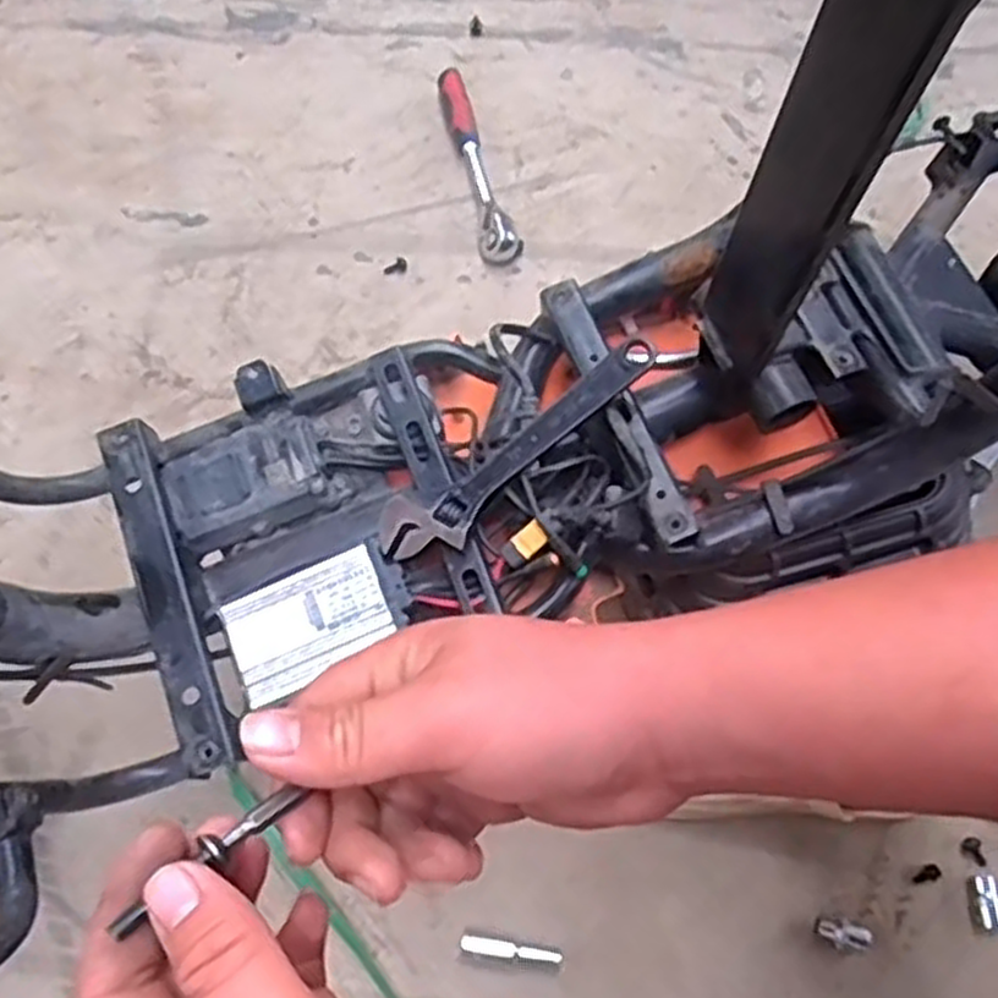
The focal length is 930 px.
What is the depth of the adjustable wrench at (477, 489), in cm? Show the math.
Opposite edges: (380, 548), (653, 363)
True span parallel to the image plane: about 19.8 cm
Span in the image = sqrt((653 - 380)^2 + (548 - 363)^2) = 330 px
Depth = focal length * true span / span in the image = 930 * 19.8 / 330 = 55.8 cm
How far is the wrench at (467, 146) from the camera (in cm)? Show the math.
Opposite edges: (438, 77), (507, 265)
True span parallel to the image plane: about 21.5 cm
Span in the image = sqrt((507 - 438)^2 + (265 - 77)^2) = 200 px
Depth = focal length * true span / span in the image = 930 * 21.5 / 200 = 100.0 cm
